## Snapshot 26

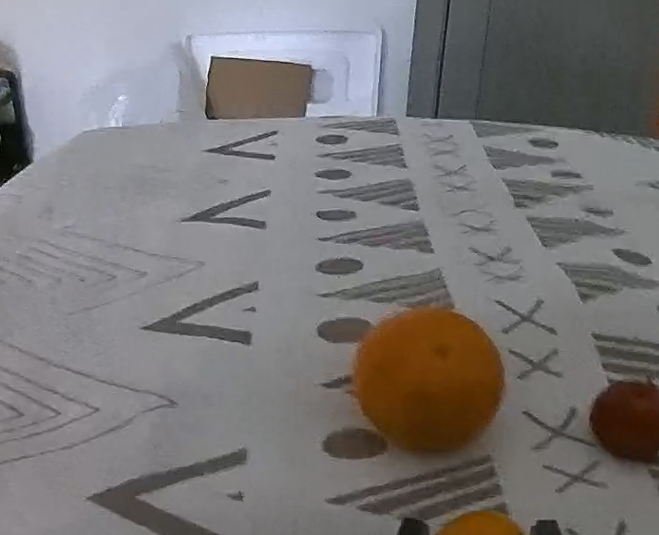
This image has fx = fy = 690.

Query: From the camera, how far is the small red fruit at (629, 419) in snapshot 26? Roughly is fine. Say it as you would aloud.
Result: One hundred eighty-two millimetres
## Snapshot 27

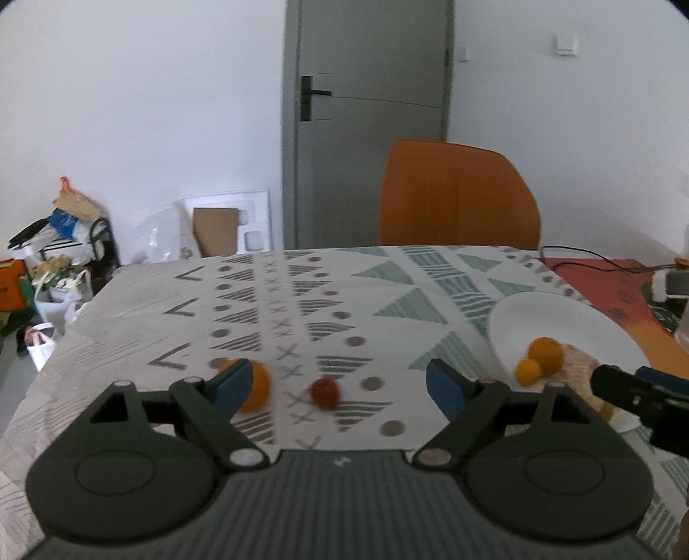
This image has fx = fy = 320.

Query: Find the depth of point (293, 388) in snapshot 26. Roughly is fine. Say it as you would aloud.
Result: Two hundred thirteen millimetres
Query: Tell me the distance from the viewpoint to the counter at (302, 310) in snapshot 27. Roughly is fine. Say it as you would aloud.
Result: Three hundred thirty-seven millimetres
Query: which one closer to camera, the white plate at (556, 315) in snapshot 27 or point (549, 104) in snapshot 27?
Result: The white plate at (556, 315) in snapshot 27
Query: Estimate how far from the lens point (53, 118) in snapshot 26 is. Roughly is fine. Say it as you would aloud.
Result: One thousand six hundred seventy-two millimetres
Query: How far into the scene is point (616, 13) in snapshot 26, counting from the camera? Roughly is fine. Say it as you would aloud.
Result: One thousand four hundred fifty-five millimetres
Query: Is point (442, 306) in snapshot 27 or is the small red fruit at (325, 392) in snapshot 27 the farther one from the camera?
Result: Point (442, 306) in snapshot 27
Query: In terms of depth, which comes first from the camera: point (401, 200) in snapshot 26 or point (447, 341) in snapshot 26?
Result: Point (447, 341) in snapshot 26
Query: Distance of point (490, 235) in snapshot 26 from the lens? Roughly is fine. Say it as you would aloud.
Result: Two hundred ninety-three millimetres
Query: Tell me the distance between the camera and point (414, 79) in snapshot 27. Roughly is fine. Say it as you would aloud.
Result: One thousand three hundred eighty-six millimetres
